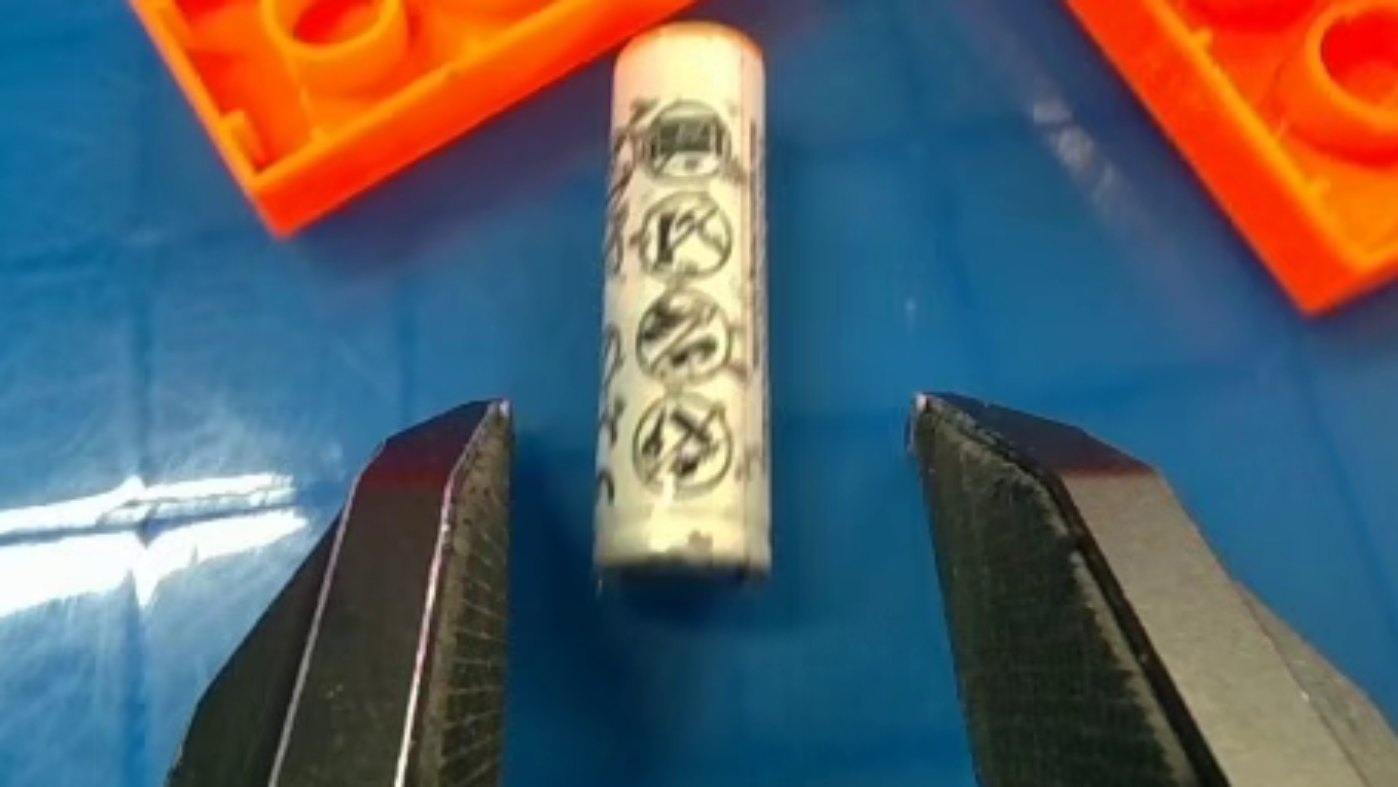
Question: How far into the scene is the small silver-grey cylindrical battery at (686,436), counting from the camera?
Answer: Approximately 10 cm.

